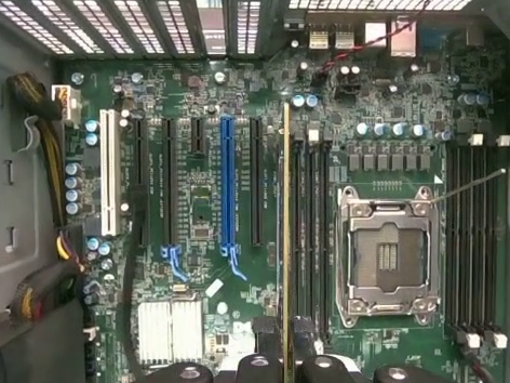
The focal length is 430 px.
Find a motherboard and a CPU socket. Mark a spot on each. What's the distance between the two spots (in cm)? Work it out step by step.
Motherboard: at (174, 143), depth ~ 30.4 cm
CPU socket: at (387, 238), depth ~ 31.0 cm
Offset across the image ~ 16.8 cm
Depth offset = 31.0 - 30.4 = 0.6 cm
Distance = sqrt(offset across the image**2 + depth offset**2) = sqrt(16.8**2 + 0.6**2) = 16.8 cm
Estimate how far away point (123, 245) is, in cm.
30.6
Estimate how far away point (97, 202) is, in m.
0.305
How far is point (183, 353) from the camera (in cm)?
30.1
